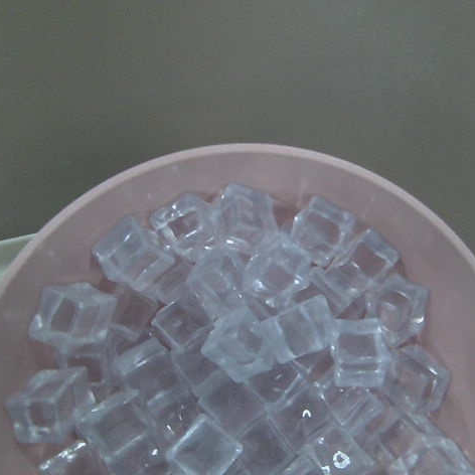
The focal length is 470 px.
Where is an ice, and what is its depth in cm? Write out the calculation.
Location: (257, 331)
Opposite edges: (221, 318), (250, 376)
Span in the image = sqrt((250 - 221)**2 + (376 - 318)**2) = 65 px
Physical span ~ 2.9 cm
Depth = focal length * physical span / span in the image = 470 * 2.9 / 65 = 21.0 cm
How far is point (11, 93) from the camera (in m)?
0.270
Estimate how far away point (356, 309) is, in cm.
21.3
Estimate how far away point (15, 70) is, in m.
0.272
